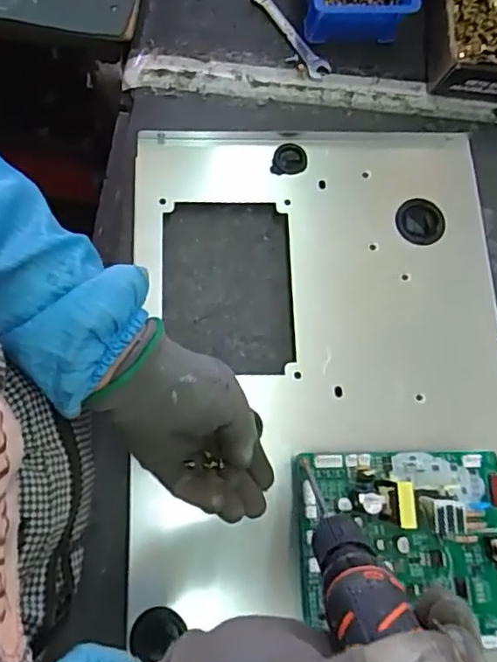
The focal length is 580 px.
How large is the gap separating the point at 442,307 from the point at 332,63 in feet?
0.864

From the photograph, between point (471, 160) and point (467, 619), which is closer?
point (467, 619)

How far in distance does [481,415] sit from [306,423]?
14.1 cm

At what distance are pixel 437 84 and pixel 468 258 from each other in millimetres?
178

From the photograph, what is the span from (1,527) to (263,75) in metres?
0.464

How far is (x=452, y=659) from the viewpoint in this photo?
24.2 cm

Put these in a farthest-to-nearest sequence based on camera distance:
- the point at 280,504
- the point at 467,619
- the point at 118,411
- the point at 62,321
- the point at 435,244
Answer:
1. the point at 435,244
2. the point at 280,504
3. the point at 118,411
4. the point at 62,321
5. the point at 467,619

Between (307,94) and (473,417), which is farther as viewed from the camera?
(307,94)

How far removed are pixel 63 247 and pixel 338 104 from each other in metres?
0.343

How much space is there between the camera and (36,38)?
0.556 meters

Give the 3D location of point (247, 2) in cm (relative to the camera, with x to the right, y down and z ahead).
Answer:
(0.0, -34.1, 56.6)

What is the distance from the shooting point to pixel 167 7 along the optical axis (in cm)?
54.8

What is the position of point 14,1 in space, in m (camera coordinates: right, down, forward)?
(-0.236, -0.334, 0.527)

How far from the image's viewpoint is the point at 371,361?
0.507m

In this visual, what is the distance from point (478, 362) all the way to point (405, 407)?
7.2 centimetres

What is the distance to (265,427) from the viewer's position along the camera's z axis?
485 millimetres

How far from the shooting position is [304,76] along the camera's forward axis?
55.9 centimetres

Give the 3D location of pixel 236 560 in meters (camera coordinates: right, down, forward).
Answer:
(-0.012, 0.168, 0.466)

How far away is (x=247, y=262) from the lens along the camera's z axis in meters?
0.518

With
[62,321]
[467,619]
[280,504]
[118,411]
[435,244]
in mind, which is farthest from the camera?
[435,244]

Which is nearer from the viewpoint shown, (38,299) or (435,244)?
(38,299)

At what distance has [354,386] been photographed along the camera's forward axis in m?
0.502

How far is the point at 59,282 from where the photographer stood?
1.115ft
